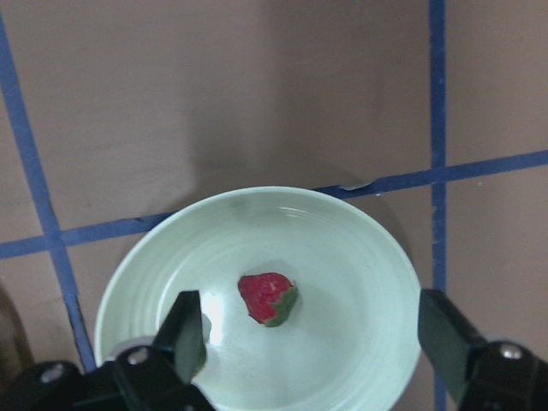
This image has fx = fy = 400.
Let me know the depth of the strawberry. 0.228 metres
Edge to edge, how wide is the strawberry? 0.030 metres
Depth to the plate, please. 0.274 metres
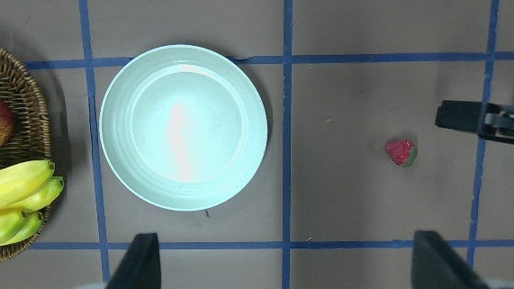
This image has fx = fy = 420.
Let me know the depth of the strawberry. 0.491 metres
Edge to edge, how wide is the plate? 0.197 metres
Depth to the plate, please. 0.510 metres
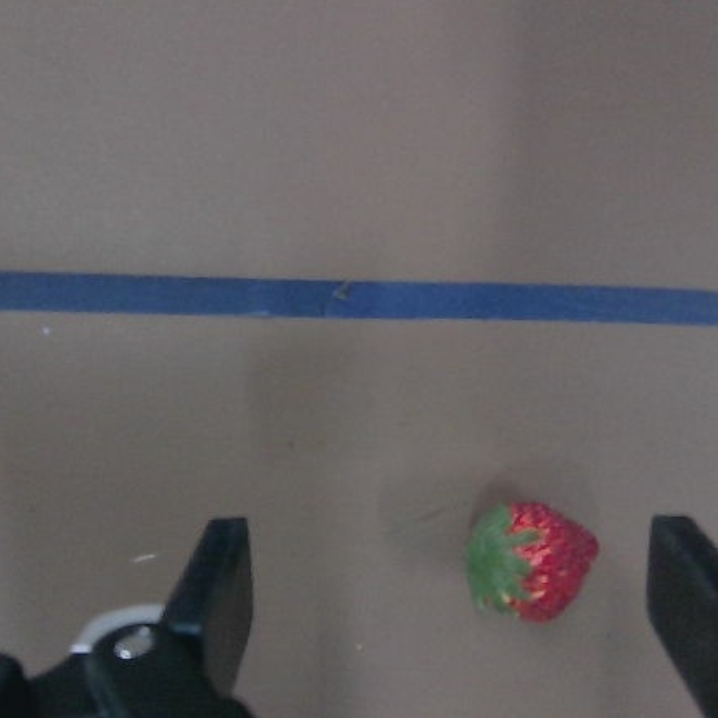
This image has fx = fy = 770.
Let me know the depth of the strawberry. 0.198 metres
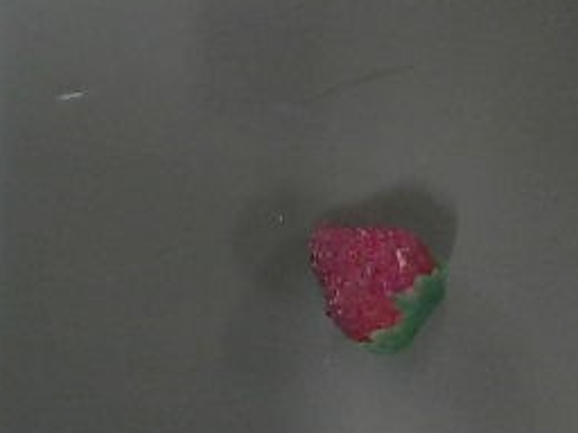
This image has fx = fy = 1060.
Let me know the depth of the strawberry. 0.268 metres
